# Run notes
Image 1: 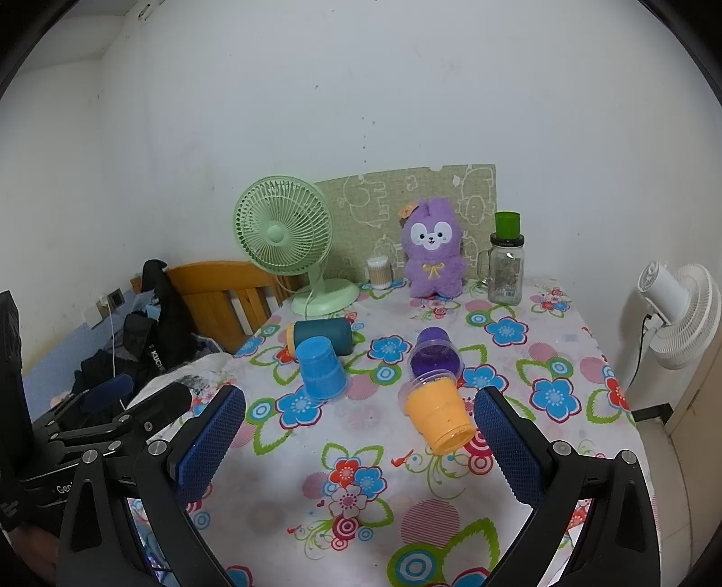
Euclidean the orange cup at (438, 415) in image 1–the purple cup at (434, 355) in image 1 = 0.117 m
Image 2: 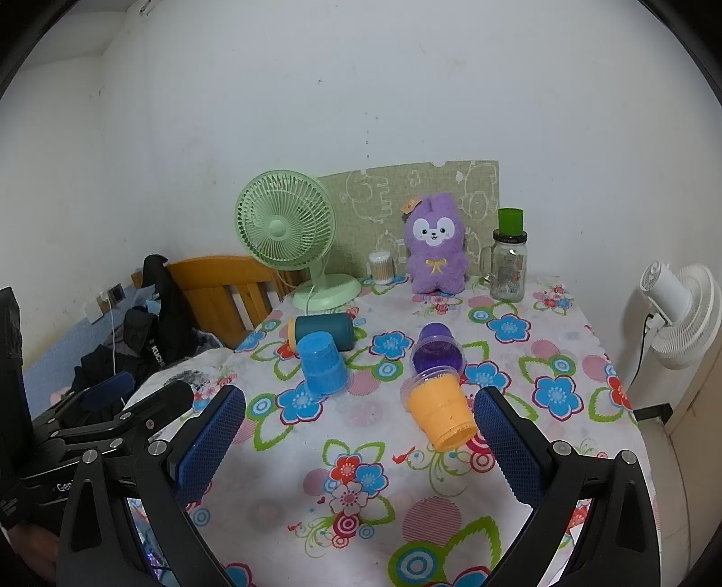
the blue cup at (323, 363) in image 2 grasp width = 0.059 m
